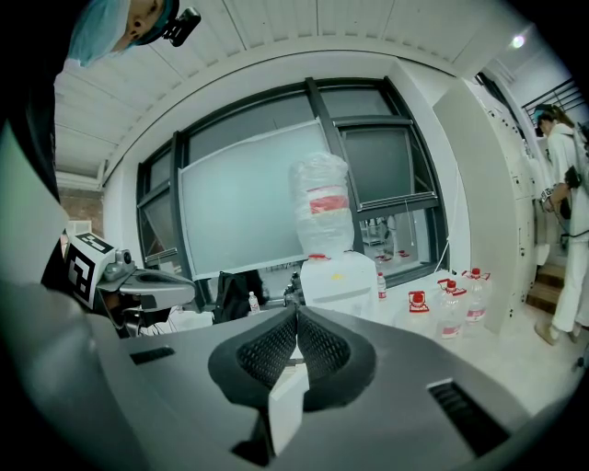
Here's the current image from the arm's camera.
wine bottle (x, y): No wine bottle visible
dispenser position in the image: x=339, y=281
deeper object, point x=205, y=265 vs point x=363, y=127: Point x=205, y=265
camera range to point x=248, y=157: 1.27 m
